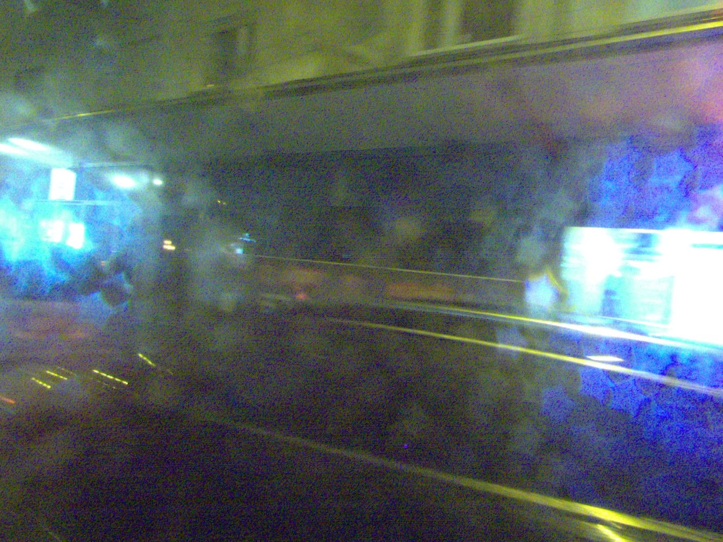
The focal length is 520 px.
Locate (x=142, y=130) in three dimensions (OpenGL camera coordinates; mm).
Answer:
(-3869, 2385, -9863)

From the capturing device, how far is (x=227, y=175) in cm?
1058

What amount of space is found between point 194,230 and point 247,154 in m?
2.01

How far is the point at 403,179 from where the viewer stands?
318 inches

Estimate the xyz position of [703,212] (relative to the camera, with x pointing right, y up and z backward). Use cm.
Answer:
(385, 64, -556)

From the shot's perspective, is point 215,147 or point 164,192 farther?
point 164,192

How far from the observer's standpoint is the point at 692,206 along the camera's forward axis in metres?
5.61

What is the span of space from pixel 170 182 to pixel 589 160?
11499 mm

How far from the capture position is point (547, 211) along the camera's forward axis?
6539mm

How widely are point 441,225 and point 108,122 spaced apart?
630cm

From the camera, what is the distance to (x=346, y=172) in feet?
28.9

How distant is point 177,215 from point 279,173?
316cm

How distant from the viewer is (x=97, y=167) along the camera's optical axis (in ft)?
43.5

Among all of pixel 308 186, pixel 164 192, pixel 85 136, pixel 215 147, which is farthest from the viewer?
pixel 164 192

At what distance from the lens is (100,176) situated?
13197 mm

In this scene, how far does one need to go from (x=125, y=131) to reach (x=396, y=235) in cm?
551

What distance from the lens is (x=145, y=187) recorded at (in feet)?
39.9

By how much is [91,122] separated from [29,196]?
697 centimetres

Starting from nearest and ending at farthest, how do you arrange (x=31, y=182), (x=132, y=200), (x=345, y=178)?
(x=345, y=178) → (x=132, y=200) → (x=31, y=182)

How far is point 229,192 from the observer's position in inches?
416

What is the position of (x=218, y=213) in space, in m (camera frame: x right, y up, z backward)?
(-2.77, 1.07, -10.65)

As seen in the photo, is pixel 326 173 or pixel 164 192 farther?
pixel 164 192

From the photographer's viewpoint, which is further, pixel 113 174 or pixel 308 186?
pixel 113 174
